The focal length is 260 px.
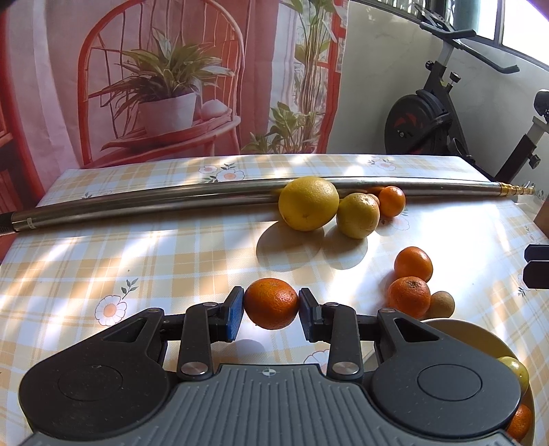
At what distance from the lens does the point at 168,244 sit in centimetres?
23.4

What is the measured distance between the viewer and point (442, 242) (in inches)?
10.18

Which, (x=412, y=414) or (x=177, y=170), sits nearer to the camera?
(x=412, y=414)

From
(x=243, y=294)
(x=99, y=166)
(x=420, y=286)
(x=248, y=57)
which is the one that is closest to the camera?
(x=243, y=294)

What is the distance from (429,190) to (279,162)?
227 mm

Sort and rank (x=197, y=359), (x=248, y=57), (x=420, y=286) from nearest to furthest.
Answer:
(x=197, y=359) < (x=420, y=286) < (x=248, y=57)

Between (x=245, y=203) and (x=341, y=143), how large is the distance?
1.272 m

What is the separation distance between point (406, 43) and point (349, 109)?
57.4 centimetres

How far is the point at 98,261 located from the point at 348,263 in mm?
240

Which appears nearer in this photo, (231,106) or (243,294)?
(243,294)

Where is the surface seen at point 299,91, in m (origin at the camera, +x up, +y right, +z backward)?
(0.453, 0.097, -0.734)

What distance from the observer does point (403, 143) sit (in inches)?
44.62

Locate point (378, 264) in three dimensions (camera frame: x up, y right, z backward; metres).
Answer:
(-0.031, 0.105, -0.230)

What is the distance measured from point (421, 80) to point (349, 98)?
51.1cm

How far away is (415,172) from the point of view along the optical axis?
15.54 inches

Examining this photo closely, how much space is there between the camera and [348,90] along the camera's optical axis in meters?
1.172

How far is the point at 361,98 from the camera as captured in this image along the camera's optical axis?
1.212 meters

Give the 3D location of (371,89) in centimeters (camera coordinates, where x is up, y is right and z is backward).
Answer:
(79.1, 56.8, -118.1)

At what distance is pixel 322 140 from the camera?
976 mm

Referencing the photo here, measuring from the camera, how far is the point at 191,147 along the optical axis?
56.5 cm

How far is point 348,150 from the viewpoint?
1407 mm

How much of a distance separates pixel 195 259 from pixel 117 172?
0.239 meters

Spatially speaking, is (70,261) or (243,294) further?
(70,261)
